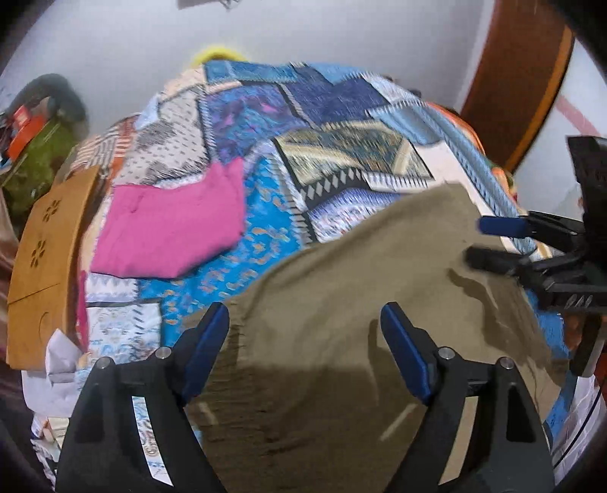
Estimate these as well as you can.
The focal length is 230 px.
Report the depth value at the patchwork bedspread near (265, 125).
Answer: Around 42.1cm.
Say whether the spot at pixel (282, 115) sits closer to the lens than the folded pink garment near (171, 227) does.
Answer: No.
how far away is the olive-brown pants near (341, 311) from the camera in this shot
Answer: Around 15.7cm.
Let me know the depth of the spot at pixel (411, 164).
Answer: Around 33.0cm.
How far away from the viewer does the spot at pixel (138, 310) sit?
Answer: Around 23.1cm.
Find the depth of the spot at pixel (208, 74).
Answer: Around 43.6cm.
